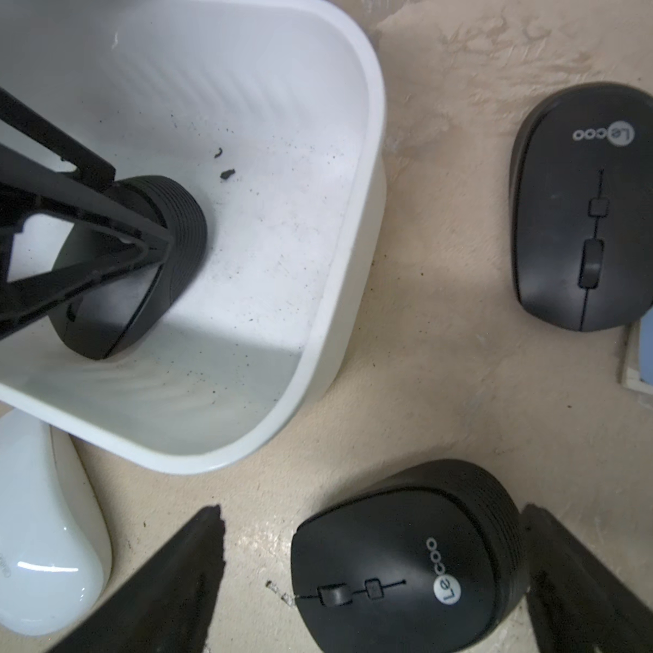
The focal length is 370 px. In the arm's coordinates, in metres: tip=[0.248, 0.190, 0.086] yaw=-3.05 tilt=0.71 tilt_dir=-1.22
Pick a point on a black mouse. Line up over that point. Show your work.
Black mouse: at (594, 148)
Spot straight below the gripper: (400, 494)
Error right in the picture ≈ 0.076 m
Error up in the picture ≈ 0.120 m
Picture right, in the arm's axes = (cos(yaw), sin(yaw)) = (cos(-3.05), sin(-3.05)) = (-0.996, -0.091)
Picture up, in the arm's axes = (-sin(yaw), cos(yaw)) = (0.091, -0.996)
Move = error right × picture right + error up × picture up = 0.076 × (-0.996, -0.091) + 0.120 × (0.091, -0.996) = (-0.065, -0.126) m
Goal = tip + move = (0.248, 0.190) + (-0.065, -0.126) = (0.183, 0.064) m
Length of the move = √((-0.065)² + (-0.126)²) = 0.142 m
Lined up already (within 0.02 m)? 0.142 ≥ 0.02, so no
